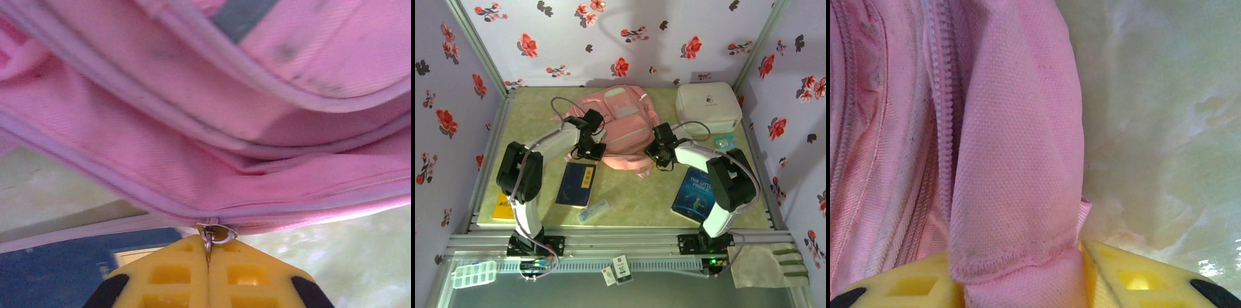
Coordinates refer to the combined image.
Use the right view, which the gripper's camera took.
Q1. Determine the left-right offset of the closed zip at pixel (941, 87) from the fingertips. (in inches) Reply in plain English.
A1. The sideways correction needed to align the end effector with the closed zip at pixel (941, 87) is 1.0 inches to the left.

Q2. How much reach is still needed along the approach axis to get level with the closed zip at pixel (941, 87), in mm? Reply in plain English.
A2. Looking down the gripper's axis, the fingertips are behind the closed zip at pixel (941, 87) by 12 millimetres.

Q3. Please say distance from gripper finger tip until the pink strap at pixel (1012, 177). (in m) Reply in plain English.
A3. The Euclidean distance from the gripper fingertips to the pink strap at pixel (1012, 177) is 0.038 metres.

